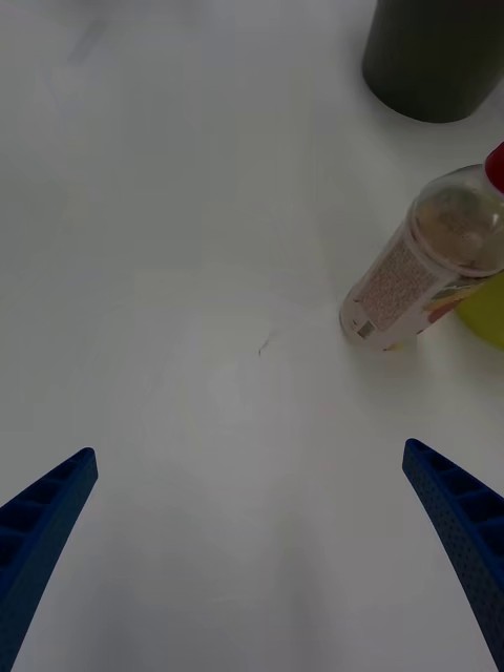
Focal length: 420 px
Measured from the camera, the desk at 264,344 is 35.3 centimetres away.
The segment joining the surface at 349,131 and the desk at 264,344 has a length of 28.0 centimetres.
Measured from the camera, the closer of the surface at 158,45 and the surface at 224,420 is the surface at 224,420.
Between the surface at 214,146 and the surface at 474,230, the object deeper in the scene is the surface at 214,146.
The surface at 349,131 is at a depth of 46.1 centimetres.
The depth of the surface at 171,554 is 28.5 centimetres.
